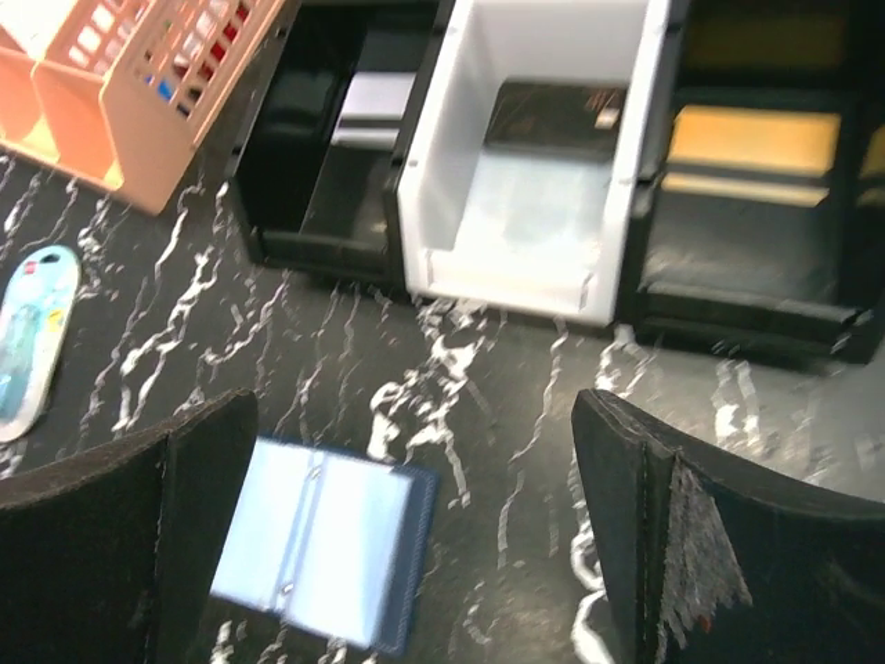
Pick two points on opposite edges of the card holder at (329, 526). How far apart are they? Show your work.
Actual size ≈ 10.3 cm
Edges: (305, 629), (346, 453)
Size in pixels = sqrt((346 - 305)^2 + (629 - 453)^2) = 181 px
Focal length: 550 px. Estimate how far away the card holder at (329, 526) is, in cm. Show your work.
Distance from the camera = focal length * actual size / size in pixels = 550 * 10.3 / 181 = 31.3 cm
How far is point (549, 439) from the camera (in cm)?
31.4
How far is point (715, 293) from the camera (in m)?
0.27
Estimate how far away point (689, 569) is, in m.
0.08
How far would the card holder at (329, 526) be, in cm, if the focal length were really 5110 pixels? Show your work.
Distance from the camera = focal length * actual size / size in pixels = 5110 * 10.3 / 181 = 290.8 cm
